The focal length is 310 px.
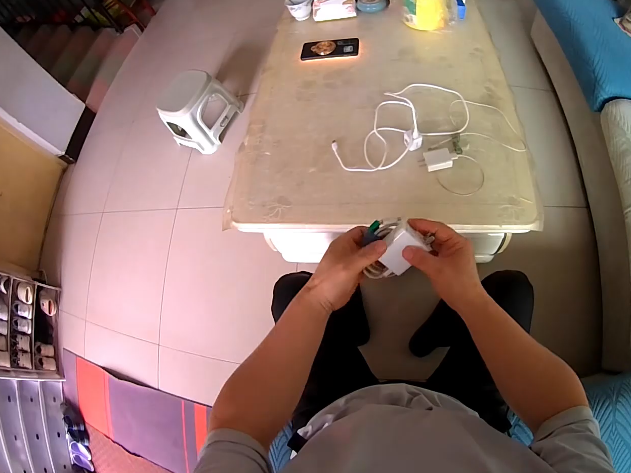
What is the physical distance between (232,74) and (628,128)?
178.1 cm

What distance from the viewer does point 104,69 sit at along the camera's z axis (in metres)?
1.796

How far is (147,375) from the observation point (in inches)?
44.16

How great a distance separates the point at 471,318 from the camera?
33.6 cm

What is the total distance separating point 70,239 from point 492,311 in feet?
6.811

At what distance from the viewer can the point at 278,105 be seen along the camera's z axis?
753 millimetres

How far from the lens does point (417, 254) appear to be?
0.364m

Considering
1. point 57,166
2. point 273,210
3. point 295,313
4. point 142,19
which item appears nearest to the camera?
point 295,313

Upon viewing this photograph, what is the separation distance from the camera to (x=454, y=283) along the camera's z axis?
340mm

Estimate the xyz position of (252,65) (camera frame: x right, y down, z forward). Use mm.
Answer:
(-360, -917, 1492)

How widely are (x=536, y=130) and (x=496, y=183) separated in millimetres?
718

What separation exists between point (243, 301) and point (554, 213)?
4.018ft

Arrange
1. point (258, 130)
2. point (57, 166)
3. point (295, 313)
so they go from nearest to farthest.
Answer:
point (295, 313) < point (258, 130) < point (57, 166)

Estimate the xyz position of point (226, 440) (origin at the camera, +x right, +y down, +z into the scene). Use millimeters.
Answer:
(-104, 224, 282)

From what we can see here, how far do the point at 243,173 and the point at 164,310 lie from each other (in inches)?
31.91

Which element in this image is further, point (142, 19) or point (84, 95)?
point (142, 19)

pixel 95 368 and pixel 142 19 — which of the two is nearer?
pixel 95 368

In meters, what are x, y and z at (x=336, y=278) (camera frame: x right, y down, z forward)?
(0.025, 0.051, 0.371)

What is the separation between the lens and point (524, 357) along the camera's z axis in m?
0.292

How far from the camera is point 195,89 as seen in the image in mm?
1137

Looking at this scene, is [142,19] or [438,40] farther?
[142,19]

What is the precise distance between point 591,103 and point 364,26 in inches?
32.67

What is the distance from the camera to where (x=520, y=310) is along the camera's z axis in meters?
0.493
